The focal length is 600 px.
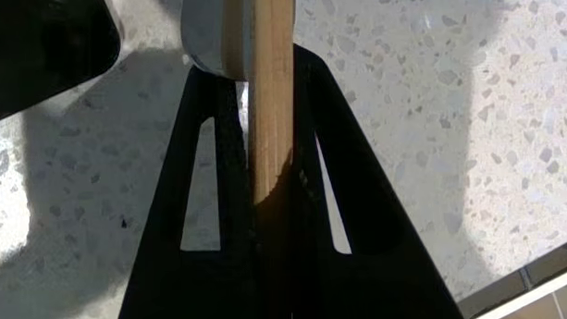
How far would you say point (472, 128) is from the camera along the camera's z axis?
16.5 cm

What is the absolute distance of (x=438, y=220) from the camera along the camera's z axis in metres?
0.17

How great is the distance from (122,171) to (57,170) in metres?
0.02

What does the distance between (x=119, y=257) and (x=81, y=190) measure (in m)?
0.02

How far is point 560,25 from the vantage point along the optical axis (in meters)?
0.17

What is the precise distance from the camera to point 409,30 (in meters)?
0.16

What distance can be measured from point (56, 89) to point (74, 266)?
0.04 m

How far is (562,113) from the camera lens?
0.17m

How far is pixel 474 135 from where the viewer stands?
16.6 centimetres

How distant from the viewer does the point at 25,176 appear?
5.43 inches

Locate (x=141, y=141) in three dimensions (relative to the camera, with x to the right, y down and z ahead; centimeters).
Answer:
(-3.6, -0.4, 14.5)

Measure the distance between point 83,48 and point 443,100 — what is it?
0.303 feet

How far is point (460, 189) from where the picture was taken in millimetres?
167

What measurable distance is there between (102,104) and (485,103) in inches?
3.91

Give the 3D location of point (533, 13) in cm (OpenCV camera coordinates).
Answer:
(6.5, -3.9, 16.5)

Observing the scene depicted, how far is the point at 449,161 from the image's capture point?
0.17 metres

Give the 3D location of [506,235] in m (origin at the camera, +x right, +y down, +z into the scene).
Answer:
(0.058, 0.020, 0.172)
